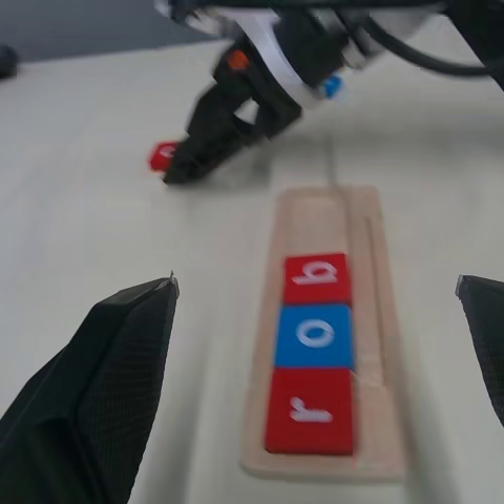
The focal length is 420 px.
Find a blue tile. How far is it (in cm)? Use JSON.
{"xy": [314, 338], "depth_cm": 16.7}
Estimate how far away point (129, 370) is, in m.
0.07
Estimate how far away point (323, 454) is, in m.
0.14
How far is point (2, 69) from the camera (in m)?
0.58
